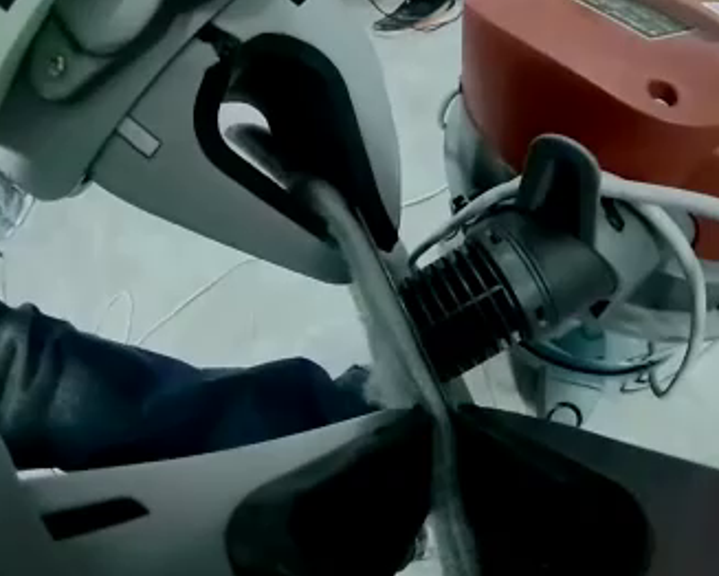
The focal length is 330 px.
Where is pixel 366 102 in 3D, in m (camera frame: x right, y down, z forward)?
(0.000, -0.067, 0.111)

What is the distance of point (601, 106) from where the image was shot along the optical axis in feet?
0.27

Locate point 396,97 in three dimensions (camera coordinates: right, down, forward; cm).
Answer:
(8.0, -49.9, 78.7)

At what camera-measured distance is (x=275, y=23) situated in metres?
0.09

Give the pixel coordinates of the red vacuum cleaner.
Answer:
(662, 75)

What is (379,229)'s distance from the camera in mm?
136

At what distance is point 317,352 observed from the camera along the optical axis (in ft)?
2.01

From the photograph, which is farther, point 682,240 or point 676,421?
point 676,421

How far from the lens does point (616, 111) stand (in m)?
0.08

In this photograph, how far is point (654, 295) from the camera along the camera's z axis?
128mm

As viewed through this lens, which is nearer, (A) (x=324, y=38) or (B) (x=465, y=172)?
(A) (x=324, y=38)

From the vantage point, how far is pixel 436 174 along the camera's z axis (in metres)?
0.64

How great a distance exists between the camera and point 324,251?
13.0cm

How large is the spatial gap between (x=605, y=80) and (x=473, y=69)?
0.08 m

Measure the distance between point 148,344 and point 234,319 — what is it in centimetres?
29.9

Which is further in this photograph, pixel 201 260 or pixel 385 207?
pixel 201 260

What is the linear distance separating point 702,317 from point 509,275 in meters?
0.10
